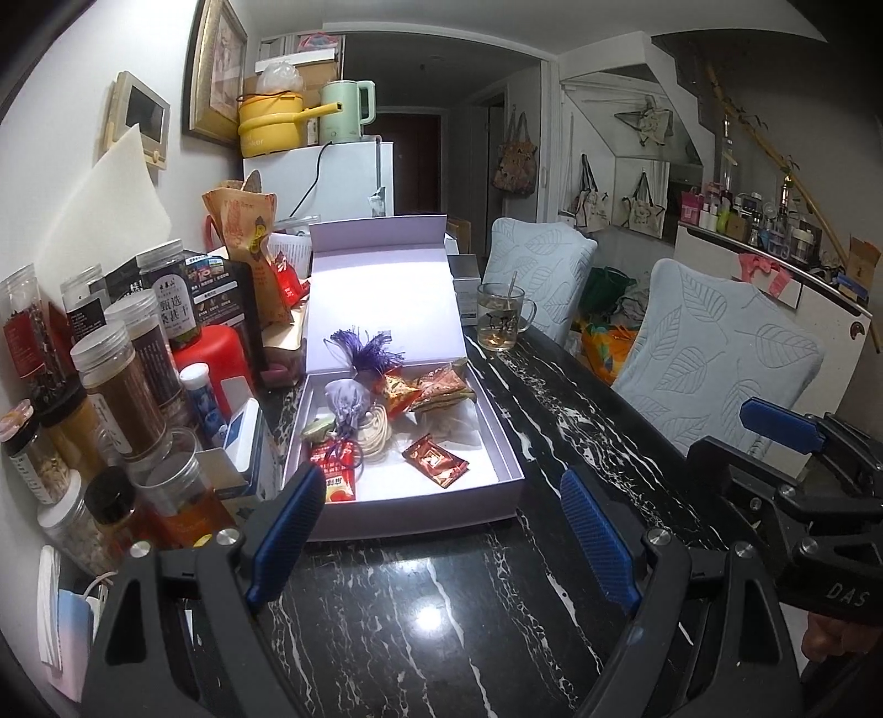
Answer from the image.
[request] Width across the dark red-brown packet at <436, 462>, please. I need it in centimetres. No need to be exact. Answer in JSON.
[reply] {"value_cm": 4}
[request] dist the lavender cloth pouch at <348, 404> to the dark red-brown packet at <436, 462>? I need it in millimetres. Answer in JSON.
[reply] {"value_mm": 125}
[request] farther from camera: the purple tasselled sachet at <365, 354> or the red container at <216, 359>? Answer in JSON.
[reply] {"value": "purple tasselled sachet"}
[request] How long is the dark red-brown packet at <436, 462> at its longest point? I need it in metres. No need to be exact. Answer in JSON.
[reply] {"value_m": 0.07}
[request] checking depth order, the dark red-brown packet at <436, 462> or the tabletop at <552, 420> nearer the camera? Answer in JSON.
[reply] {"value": "dark red-brown packet"}
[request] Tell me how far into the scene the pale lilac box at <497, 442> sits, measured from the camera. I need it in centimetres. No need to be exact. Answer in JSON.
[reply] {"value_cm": 36}
